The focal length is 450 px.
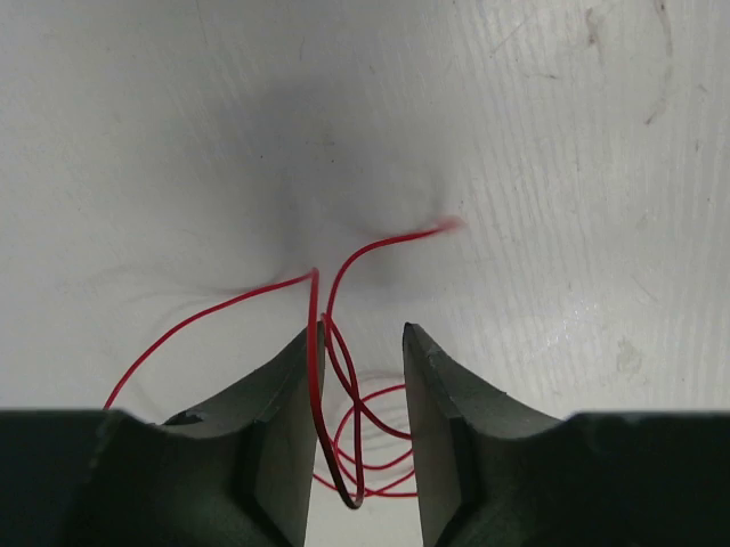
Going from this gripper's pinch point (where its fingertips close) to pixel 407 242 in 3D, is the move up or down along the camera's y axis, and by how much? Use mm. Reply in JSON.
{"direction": "up", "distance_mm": 30}

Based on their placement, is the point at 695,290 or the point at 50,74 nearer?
the point at 50,74

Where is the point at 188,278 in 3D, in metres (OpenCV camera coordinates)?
(-0.065, -0.001, 0.163)

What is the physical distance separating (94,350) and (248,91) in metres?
0.13

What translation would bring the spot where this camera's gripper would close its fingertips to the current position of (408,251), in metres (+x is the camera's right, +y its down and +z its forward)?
(0.015, -0.027, 0.002)

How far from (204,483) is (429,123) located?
112 millimetres

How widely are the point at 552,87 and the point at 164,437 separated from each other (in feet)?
0.41

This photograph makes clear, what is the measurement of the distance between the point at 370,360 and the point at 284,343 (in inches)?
1.35

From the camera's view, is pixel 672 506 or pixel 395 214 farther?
pixel 395 214

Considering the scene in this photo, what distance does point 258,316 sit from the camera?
6.68 inches

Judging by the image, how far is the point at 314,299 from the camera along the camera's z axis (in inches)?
6.30

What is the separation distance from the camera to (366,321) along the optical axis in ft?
0.55

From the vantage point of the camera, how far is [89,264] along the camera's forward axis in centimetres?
16.3

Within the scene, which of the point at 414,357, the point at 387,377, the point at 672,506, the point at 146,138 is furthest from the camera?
the point at 387,377

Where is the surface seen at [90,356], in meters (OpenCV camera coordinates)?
(-0.117, 0.032, 0.187)

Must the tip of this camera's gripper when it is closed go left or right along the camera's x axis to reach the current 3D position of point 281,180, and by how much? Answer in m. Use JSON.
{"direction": "left", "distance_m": 0.026}

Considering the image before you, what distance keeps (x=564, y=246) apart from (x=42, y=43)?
6.57 inches

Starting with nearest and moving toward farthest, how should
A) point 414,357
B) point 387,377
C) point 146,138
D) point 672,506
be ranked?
point 672,506, point 414,357, point 146,138, point 387,377

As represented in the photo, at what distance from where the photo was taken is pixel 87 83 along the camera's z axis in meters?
0.13

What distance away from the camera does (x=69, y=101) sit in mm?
132

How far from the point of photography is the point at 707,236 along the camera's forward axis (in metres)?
0.14

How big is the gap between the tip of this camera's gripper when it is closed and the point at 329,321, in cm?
2.1

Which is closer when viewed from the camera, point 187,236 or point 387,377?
point 187,236

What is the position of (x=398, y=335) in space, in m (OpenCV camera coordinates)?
(0.012, 0.021, 0.170)

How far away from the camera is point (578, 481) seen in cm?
3.2

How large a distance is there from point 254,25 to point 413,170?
0.06 metres

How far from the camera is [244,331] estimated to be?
0.570 feet
